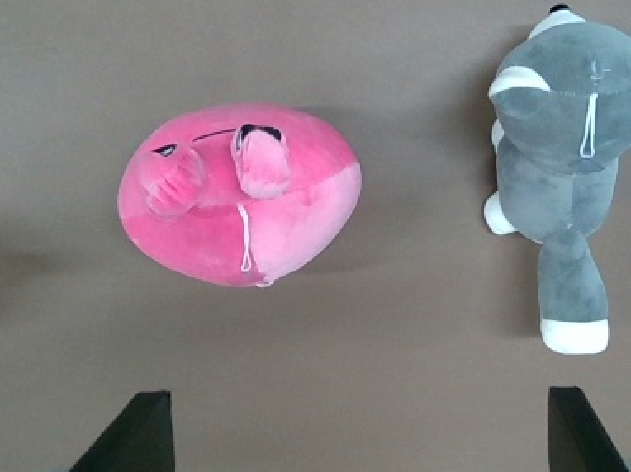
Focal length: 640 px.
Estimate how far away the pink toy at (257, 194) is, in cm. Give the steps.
True size ≈ 18.0 cm
Opposite edges: (119, 189), (357, 199)
Size in the image = sqrt((357 - 119)^2 + (199 - 189)^2) = 238 px
Depth = focal length * true size / size in the image = 640 * 18.0 / 238 = 48.4 cm
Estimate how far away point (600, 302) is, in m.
0.50
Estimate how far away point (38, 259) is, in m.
0.60
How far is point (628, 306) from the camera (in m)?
0.61
